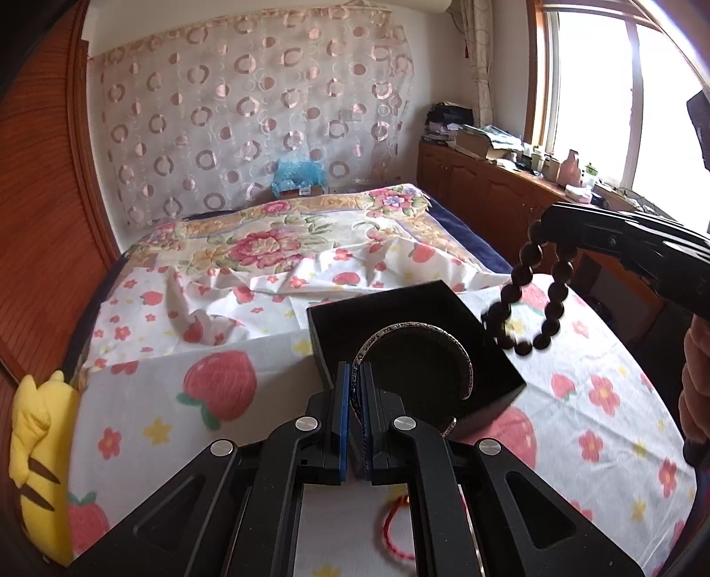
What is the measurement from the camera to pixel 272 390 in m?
0.220

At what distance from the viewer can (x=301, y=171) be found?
1.750m

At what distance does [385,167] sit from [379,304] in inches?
77.19

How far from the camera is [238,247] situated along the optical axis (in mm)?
964

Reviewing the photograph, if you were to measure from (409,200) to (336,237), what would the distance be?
47.6cm

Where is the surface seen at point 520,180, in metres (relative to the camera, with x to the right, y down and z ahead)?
(0.890, -0.649, 1.159)

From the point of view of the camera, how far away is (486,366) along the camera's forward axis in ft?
0.633

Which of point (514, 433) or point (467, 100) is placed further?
point (467, 100)

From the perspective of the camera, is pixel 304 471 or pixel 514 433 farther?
pixel 514 433

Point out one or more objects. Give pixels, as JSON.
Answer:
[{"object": "silver bangle", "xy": [455, 347]}, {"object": "black box", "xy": [501, 391]}, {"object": "wooden bead bracelet", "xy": [528, 301]}]

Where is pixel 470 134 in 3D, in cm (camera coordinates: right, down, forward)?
(73.8, -106.6, 139.2)

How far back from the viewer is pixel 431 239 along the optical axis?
3.295ft

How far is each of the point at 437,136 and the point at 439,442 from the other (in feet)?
7.264

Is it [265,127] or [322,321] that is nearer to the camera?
[322,321]

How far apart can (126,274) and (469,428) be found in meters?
1.095

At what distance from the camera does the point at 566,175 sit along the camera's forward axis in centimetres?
105.0

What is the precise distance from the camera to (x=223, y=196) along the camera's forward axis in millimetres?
1692

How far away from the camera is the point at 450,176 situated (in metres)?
1.709
